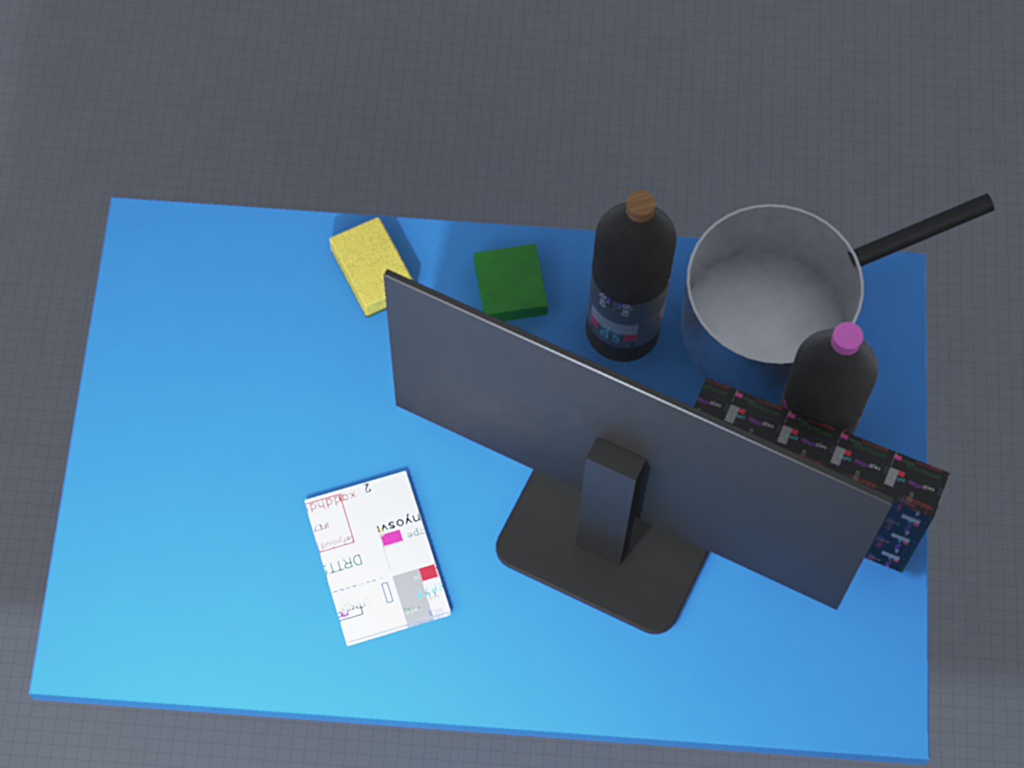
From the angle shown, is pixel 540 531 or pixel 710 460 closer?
pixel 710 460

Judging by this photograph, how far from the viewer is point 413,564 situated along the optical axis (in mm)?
2356

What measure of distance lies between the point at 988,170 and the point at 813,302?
1.171m

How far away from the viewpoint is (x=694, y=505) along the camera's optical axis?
7.137 feet

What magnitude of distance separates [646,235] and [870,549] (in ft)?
1.455

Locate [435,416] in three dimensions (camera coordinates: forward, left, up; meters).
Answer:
(2.303, 0.083, -0.035)

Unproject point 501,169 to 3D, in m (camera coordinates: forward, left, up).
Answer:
(3.543, 0.018, 0.359)

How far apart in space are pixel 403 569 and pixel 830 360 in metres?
0.535

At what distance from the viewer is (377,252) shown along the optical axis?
2487 mm

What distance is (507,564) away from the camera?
2364 millimetres

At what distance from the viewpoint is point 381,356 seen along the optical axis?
8.113ft

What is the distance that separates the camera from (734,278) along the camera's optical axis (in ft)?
8.250

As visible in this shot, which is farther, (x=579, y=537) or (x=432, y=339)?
(x=579, y=537)

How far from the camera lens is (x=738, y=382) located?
2423 mm

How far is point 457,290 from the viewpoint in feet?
8.228

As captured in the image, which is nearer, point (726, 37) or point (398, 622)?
point (398, 622)

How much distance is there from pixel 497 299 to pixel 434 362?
323 mm
